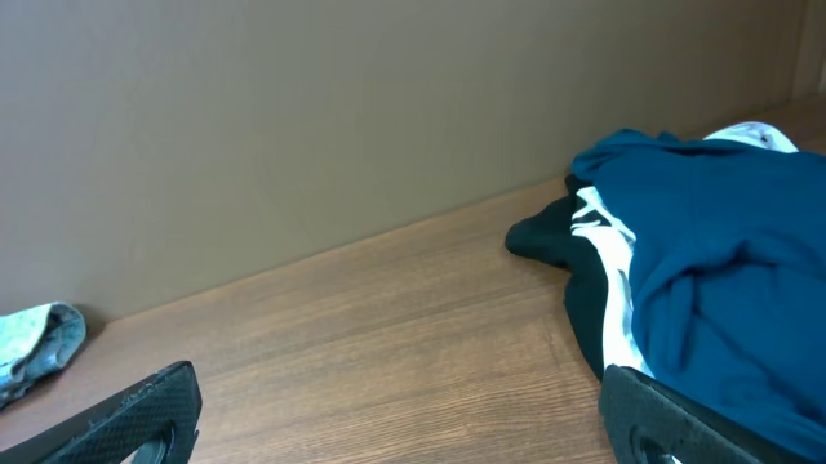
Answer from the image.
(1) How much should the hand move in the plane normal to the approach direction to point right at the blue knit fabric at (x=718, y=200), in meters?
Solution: Move 0.269 m to the right and 0.056 m down.
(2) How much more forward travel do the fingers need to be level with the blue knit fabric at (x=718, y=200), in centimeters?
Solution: Estimated 27.2 cm.
